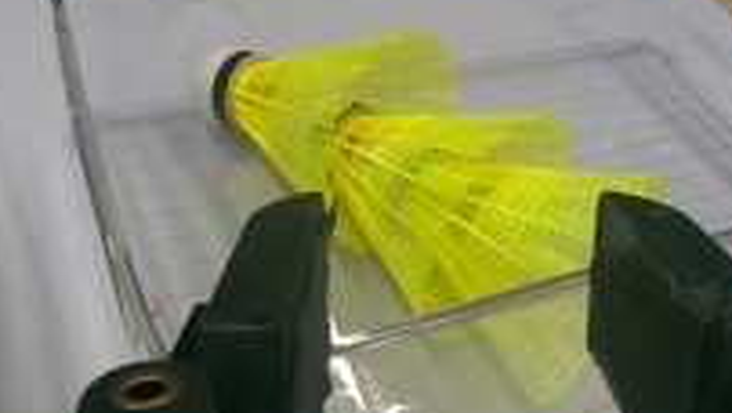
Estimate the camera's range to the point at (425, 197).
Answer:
Approximately 20 centimeters.
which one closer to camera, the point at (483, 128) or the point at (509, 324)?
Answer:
The point at (509, 324).
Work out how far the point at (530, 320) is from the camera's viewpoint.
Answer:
Approximately 15 centimeters.
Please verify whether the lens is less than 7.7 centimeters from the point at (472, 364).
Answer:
No.
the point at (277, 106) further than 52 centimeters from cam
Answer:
No.
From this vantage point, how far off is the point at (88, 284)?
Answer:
Approximately 22 centimeters.
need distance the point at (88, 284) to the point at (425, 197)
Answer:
Approximately 10 centimeters.
